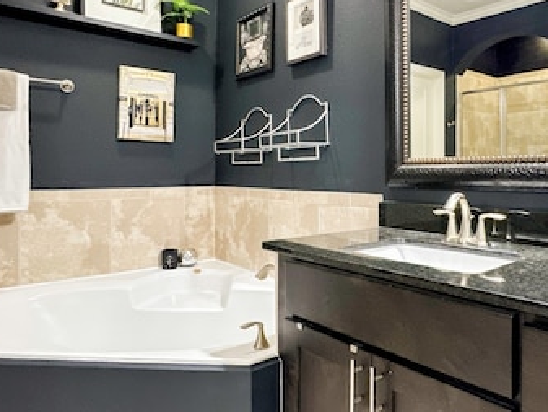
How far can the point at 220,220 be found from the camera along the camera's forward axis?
286 centimetres

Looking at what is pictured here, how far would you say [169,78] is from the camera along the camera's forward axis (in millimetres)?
2721

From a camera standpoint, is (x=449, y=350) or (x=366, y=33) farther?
(x=366, y=33)

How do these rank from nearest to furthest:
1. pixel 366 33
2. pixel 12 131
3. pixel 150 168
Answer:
1. pixel 366 33
2. pixel 12 131
3. pixel 150 168

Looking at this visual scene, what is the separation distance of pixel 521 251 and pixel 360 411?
615 millimetres

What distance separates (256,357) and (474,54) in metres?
1.22

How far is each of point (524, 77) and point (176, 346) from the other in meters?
1.93

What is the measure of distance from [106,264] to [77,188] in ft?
1.40

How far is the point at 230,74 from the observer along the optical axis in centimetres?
275

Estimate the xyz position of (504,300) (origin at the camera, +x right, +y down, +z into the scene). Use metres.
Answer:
(0.42, 0.17, 0.77)

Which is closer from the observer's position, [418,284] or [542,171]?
[418,284]

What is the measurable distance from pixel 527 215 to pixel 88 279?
82.8 inches

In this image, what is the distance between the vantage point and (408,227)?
1627 millimetres

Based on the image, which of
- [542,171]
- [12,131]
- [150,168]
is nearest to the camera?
[542,171]

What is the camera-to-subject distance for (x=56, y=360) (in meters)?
1.50

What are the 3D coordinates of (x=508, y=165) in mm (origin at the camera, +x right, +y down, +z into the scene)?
(735, -128, 1317)

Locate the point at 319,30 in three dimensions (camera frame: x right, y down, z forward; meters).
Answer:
(0.21, -0.80, 2.00)

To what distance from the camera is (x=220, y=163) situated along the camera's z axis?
289cm

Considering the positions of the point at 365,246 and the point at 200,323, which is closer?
the point at 365,246

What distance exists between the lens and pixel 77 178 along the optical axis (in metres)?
2.51

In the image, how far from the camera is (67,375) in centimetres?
149

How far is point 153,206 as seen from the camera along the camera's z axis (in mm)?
2716

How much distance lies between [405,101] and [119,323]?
1709 mm
